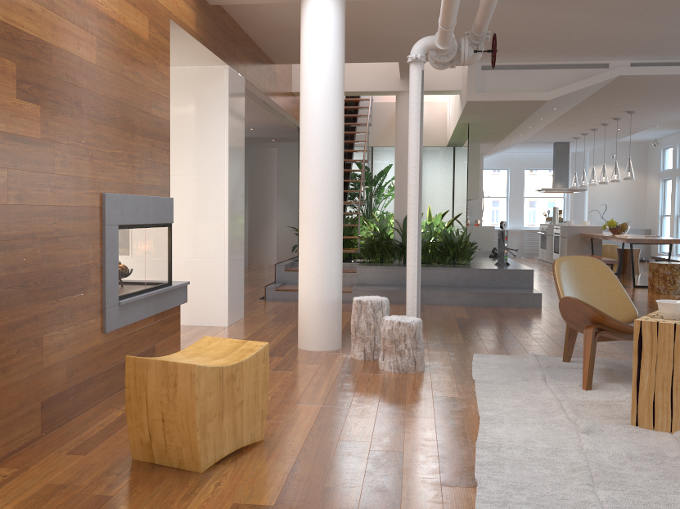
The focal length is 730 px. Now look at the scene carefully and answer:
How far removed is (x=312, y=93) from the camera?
519 centimetres

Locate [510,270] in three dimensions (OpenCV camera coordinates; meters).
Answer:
(2.01, 0.18, 8.63)

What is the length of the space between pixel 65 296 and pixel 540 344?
3717 mm

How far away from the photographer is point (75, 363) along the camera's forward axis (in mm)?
3473

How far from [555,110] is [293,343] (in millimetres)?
5890

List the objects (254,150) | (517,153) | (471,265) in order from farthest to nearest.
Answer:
(517,153)
(254,150)
(471,265)

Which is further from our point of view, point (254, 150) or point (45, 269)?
point (254, 150)

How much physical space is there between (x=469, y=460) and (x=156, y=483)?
1.25 metres

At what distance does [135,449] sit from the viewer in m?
2.89

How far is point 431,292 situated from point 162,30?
14.9 feet

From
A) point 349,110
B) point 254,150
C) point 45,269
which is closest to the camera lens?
point 45,269

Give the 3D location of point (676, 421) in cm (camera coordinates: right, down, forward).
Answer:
(153, 76, 335)

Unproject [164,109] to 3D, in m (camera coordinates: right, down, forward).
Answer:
(-1.13, -0.94, 4.65)

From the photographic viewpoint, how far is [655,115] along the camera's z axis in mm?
11025

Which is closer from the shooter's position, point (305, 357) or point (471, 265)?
point (305, 357)

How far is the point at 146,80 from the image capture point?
4.33 metres

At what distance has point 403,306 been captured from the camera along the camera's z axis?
7902 millimetres

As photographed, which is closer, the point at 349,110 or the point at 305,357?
the point at 305,357

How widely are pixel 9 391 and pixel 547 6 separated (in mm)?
5002

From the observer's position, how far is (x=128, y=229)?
4.10m

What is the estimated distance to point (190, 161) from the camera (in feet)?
20.7

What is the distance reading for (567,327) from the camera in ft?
16.2

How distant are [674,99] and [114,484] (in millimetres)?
9031
